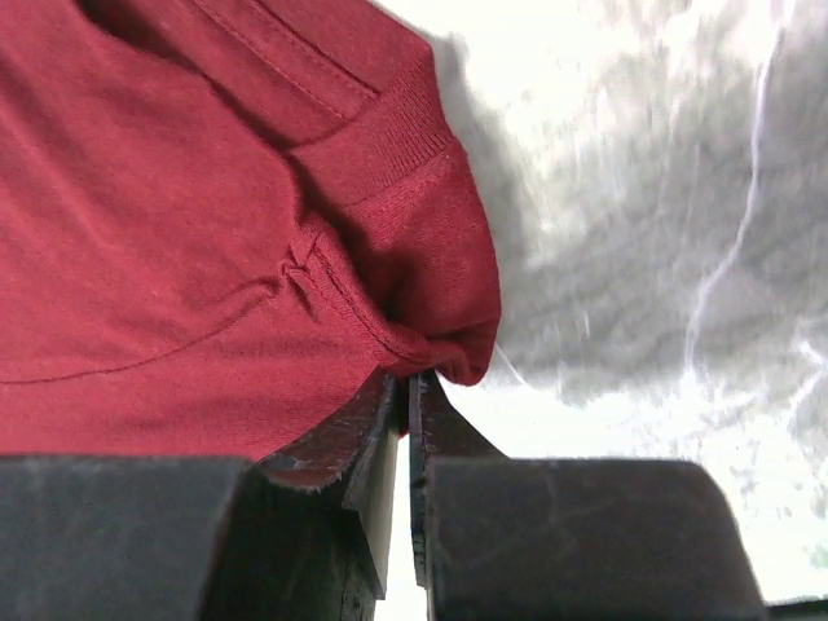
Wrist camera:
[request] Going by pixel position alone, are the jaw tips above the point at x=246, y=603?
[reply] Yes.
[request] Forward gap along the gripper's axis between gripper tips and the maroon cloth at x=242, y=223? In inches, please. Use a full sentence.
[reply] Depth-wise, along the approach, the maroon cloth at x=242, y=223 lies in front of the fingers by 1.0 in.
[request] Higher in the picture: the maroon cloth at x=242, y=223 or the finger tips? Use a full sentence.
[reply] The maroon cloth at x=242, y=223 is higher in the picture.
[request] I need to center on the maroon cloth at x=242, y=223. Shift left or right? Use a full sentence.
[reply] For alignment with the maroon cloth at x=242, y=223, the direction of travel is left.
